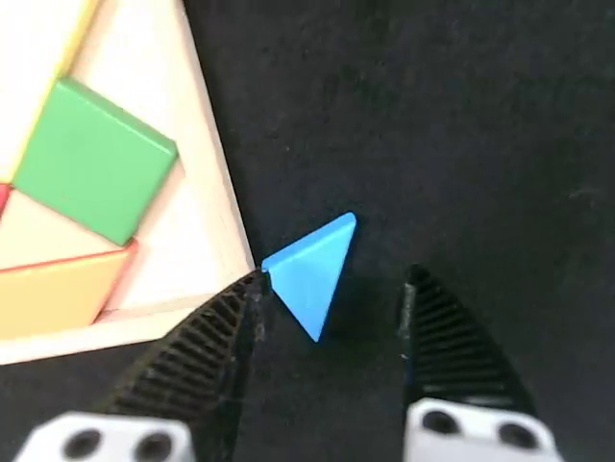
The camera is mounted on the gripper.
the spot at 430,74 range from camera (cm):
12.7
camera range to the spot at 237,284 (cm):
12.1
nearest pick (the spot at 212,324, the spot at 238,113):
spot at 212,324
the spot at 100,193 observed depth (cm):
13.2
